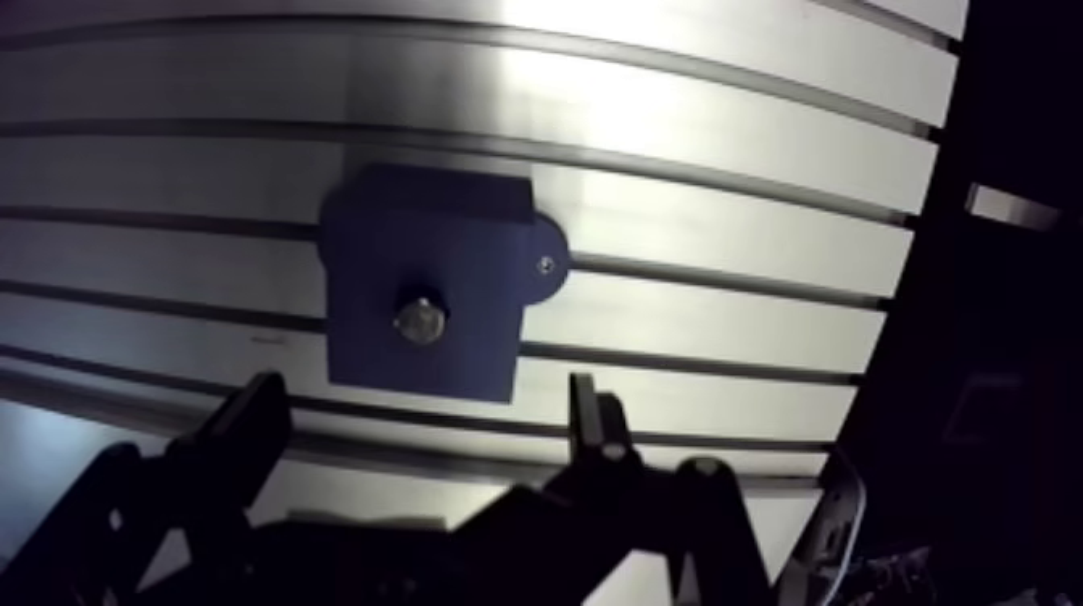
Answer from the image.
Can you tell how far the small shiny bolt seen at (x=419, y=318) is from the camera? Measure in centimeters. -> I'd estimate 21.6 centimeters.
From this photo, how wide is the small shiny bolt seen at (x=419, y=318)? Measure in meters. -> Probably around 0.017 meters.
